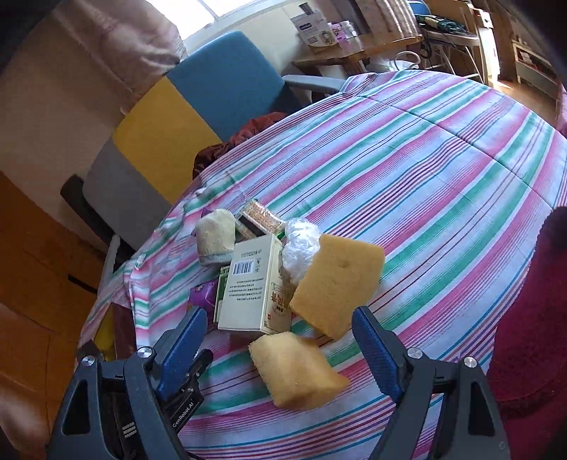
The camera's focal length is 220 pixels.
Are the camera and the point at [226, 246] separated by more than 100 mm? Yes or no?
yes
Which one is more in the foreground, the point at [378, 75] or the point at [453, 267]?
The point at [453, 267] is closer to the camera.
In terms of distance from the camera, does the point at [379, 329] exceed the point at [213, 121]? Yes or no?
no
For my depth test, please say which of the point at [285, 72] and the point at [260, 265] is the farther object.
The point at [285, 72] is further.
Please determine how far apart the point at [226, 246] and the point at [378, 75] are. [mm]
Around 586 mm.
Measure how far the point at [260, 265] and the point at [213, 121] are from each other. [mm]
The distance is about 823 mm.
